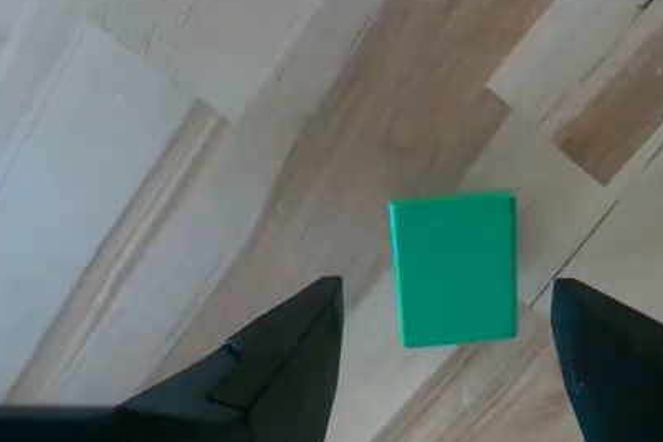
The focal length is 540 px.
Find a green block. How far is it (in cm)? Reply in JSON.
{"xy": [452, 269], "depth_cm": 13.1}
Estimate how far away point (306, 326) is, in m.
0.08
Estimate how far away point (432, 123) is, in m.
0.14
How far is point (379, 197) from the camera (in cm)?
14.8
